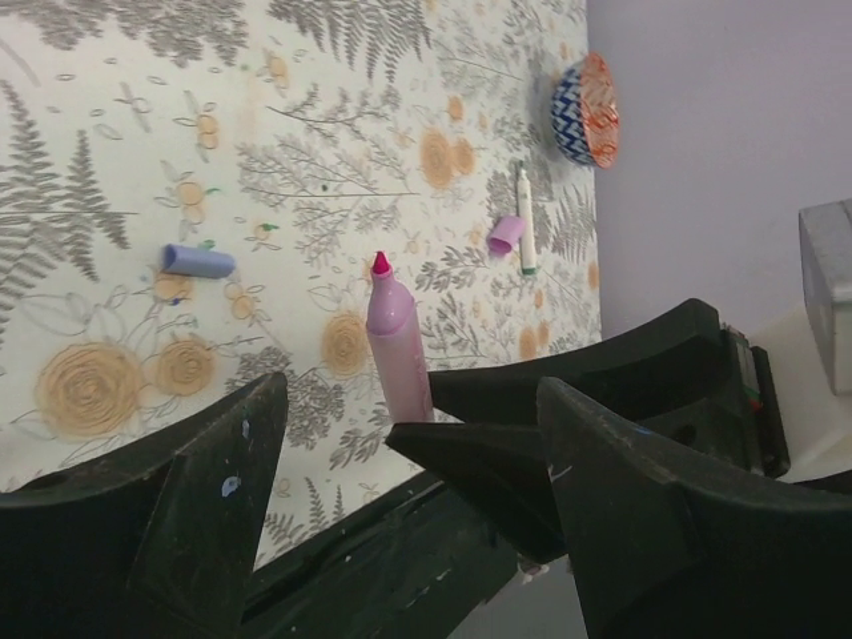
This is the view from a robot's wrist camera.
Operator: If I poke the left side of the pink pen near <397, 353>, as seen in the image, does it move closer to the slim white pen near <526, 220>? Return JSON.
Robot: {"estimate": "yes"}
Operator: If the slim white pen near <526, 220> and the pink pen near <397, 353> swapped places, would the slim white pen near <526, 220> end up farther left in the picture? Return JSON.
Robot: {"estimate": "yes"}
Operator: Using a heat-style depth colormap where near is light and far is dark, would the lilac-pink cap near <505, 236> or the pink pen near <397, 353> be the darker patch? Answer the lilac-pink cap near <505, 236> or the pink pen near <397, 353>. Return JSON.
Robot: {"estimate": "the lilac-pink cap"}
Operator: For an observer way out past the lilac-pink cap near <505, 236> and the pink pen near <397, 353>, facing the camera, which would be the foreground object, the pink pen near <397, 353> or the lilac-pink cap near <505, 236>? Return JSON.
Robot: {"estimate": "the lilac-pink cap"}
